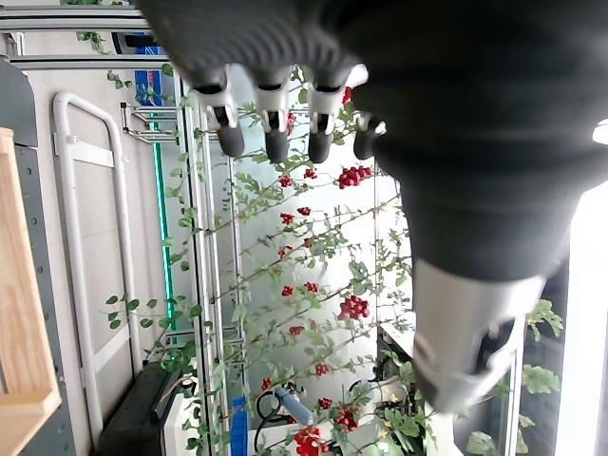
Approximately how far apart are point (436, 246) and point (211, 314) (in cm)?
87.5

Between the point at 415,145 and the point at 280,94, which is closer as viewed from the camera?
the point at 415,145

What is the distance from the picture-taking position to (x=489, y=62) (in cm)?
5.0

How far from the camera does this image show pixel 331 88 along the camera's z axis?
13.7cm

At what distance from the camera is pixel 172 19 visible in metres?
0.074

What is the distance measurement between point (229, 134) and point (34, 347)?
0.398m

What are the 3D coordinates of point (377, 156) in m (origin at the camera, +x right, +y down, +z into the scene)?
(0.017, -0.023, 0.076)

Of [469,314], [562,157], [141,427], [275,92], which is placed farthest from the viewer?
[141,427]

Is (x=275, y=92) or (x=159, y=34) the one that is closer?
(x=159, y=34)

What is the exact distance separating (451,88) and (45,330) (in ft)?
1.607

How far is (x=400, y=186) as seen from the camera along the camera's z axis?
0.243 ft

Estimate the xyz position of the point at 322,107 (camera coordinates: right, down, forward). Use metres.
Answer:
(0.007, -0.070, 0.151)

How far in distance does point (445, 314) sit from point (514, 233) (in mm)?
30

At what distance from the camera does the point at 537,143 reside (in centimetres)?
5.4

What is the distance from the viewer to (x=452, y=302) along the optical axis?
79 mm

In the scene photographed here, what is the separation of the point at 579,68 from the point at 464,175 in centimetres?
2.3

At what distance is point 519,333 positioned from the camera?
0.084 metres

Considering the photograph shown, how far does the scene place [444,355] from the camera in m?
0.090

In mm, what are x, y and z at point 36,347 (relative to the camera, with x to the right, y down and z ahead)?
(-333, 123, 366)

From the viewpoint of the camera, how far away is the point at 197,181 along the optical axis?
819 mm

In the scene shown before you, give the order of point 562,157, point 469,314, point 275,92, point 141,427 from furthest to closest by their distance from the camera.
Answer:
point 141,427 → point 275,92 → point 469,314 → point 562,157

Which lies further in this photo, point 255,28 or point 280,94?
point 280,94

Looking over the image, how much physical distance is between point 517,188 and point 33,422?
0.513 metres
